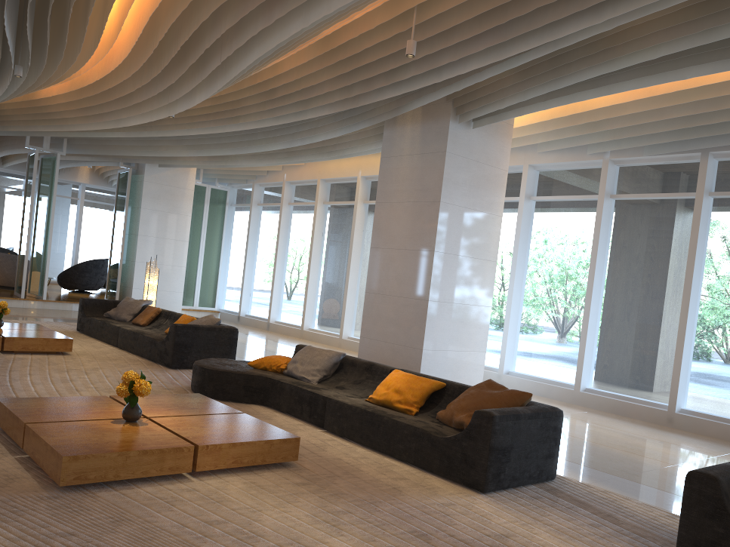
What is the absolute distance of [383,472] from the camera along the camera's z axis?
4.84 metres

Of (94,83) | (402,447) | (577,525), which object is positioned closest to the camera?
(577,525)

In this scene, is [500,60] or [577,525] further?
[500,60]

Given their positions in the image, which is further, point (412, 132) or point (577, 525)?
point (412, 132)

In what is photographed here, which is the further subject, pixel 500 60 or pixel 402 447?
pixel 500 60

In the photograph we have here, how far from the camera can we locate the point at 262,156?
1348 centimetres

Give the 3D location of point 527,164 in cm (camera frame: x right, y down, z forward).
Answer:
(253, -169, 1044)

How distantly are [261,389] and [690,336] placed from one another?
545 cm

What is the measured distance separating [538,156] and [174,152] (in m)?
7.56

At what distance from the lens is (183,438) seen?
4.43m

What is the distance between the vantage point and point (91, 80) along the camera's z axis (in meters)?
10.5

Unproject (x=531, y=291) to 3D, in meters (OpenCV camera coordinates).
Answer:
(2.60, 0.28, 10.40)

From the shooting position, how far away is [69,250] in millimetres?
22162

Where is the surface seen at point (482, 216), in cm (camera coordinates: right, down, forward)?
(156, -75, 892)

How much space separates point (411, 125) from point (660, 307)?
410 cm

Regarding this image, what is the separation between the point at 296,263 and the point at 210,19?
8.53 metres

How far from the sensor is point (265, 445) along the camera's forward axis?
4577 mm

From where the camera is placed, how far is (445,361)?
341 inches

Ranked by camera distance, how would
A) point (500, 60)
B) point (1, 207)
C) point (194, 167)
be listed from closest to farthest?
point (500, 60) < point (194, 167) < point (1, 207)

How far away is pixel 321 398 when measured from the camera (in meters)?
6.06

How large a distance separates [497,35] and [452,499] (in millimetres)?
3935

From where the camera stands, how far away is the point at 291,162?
1318 cm

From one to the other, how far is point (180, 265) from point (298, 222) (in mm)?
3234
